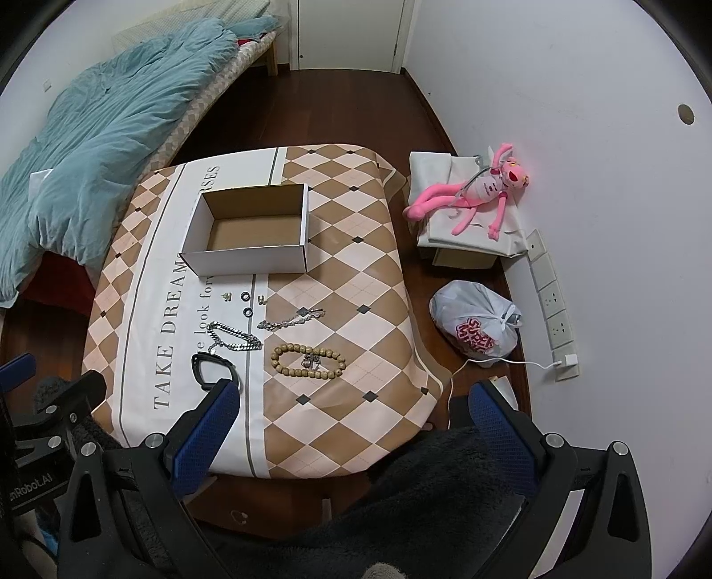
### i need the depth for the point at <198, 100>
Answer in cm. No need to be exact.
65

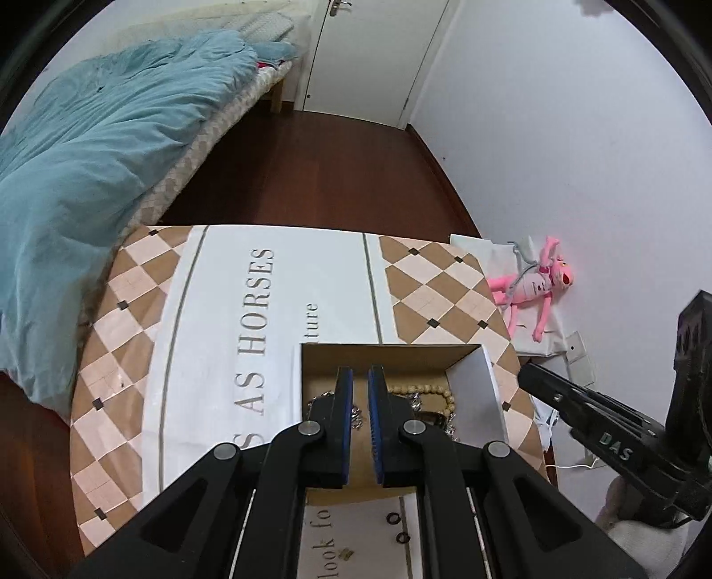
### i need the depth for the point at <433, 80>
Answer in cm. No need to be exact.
148

